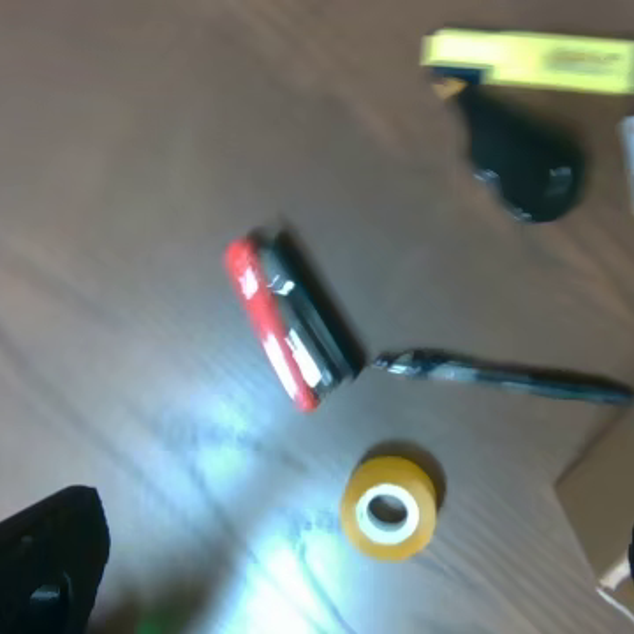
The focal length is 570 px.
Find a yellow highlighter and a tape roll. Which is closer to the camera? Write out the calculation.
Yellow highlighter: pixel (502, 58), depth ~ 29.6 cm
Tape roll: pixel (388, 504), depth ~ 34.2 cm
Compare the depths: 29.6 < 34.2
Closer to the camera: yellow highlighter
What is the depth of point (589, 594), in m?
0.336
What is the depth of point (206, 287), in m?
0.345
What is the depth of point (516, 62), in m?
0.296
